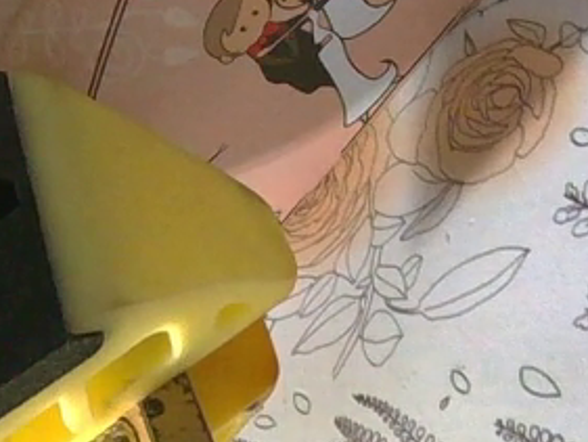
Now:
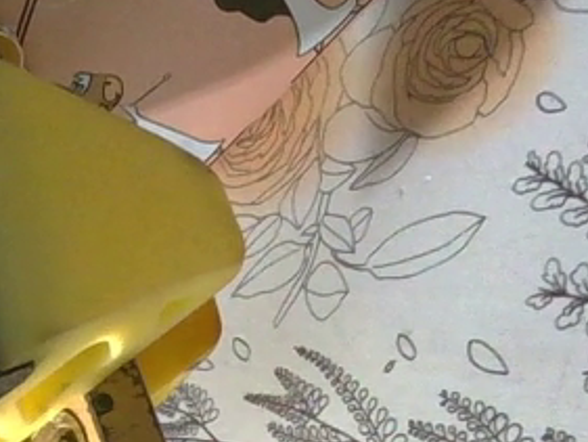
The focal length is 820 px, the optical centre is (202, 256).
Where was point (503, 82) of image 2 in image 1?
[538, 125]
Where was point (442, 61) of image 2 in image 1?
[481, 114]
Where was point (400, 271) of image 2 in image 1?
[451, 310]
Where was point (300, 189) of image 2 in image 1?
[353, 246]
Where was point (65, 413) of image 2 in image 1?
[121, 421]
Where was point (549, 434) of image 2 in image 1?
out of view
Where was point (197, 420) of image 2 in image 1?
out of view
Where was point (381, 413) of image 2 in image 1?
out of view
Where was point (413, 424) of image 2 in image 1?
out of view
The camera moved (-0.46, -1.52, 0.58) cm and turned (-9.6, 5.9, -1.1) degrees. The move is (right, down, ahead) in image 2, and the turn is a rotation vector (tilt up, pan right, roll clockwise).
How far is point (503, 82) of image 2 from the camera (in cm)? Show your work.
Match in image 1: (538, 125)
Lens distortion: small
With the camera's turn undone = (538, 125) rotated by (9.6, -5.9, 1.1) degrees = (458, -8)
Disparity in y = -8 - 82 = -90 px
Pixels from centre = -8 - 256 = -264 px
Depth = (focal length × move down - pixels from centre × move ahead) / disparity = (820 × (-1.52) - (-264) × 0.58) / (-90) = (-1246.4 - (-153.12)) / (-90) = -1093.28 / (-90) = 12.1 cm
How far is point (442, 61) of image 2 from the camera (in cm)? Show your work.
Match in image 1: (481, 114)
Lens distortion: small
With the camera's turn undone = (481, 114) rotated by (9.6, -5.9, 1.1) degrees = (403, -22)
Disparity in y = -22 - 61 = -83 px
Pixels from centre = -22 - 256 = -278 px
Depth = (focal length × move down - pixels from centre × move ahead) / disparity = (820 × (-1.52) - (-278) × 0.58) / (-83) = (-1246.4 - (-161.24)) / (-83) = -1085.16 / (-83) = 13.1 cm
